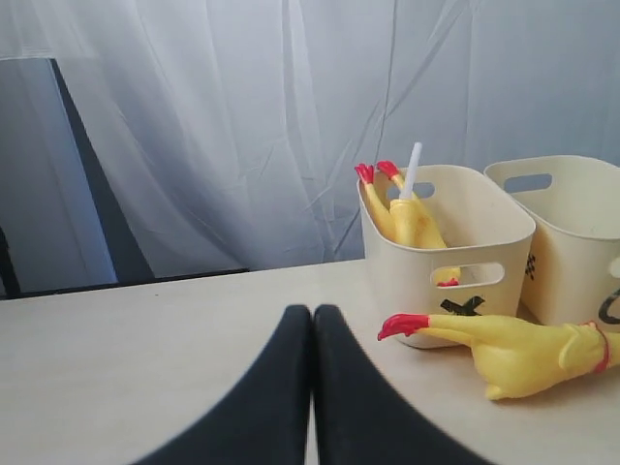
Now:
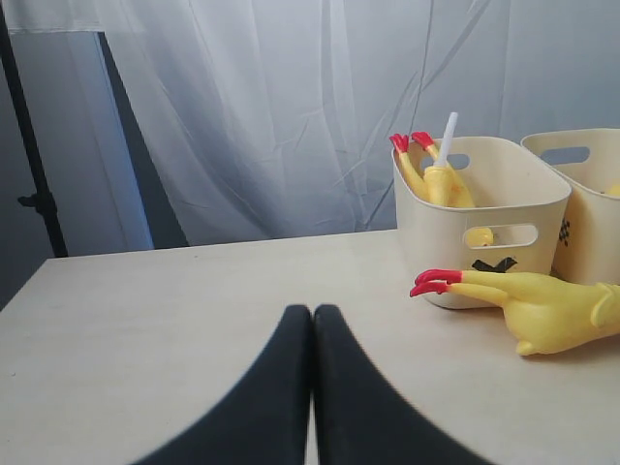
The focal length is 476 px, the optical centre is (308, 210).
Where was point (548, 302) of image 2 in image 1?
[516, 346]
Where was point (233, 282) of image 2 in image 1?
[196, 323]
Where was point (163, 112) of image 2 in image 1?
[121, 140]
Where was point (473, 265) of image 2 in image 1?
[441, 305]
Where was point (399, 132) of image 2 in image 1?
[364, 161]
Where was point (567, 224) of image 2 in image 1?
[532, 258]
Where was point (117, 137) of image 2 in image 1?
[74, 164]
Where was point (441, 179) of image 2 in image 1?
[407, 213]
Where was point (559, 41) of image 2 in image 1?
[520, 67]
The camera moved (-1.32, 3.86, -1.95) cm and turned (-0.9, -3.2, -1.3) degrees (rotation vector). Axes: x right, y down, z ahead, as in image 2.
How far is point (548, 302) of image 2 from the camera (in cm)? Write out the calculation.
Match in image 1: (516, 346)
Lens distortion: small
With the camera's turn undone = (516, 346) rotated by (0.9, 3.2, 1.3) degrees = (544, 346)
Disparity in y = 346 - 302 = 44 px
Pixels from centre = 346 - 210 = 136 px
Depth = (focal length * move down - pixels from centre * move ahead) / disparity = (476 * 3.86 - 136 * (-1.95)) / 44 = (1837.36 - (-265.2)) / 44 = 2102.56 / 44 = 47.8 cm
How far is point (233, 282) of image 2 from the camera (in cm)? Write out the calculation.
Match in image 1: (196, 323)
Lens distortion: small
With the camera's turn undone = (196, 323) rotated by (0.9, 3.2, 1.3) degrees = (222, 312)
Disparity in y = 312 - 282 = 30 px
Pixels from centre = 312 - 210 = 102 px
Depth = (focal length * move down - pixels from centre * move ahead) / disparity = (476 * 3.86 - 102 * (-1.95)) / 30 = (1837.36 - (-198.9)) / 30 = 2036.26 / 30 = 67.9 cm
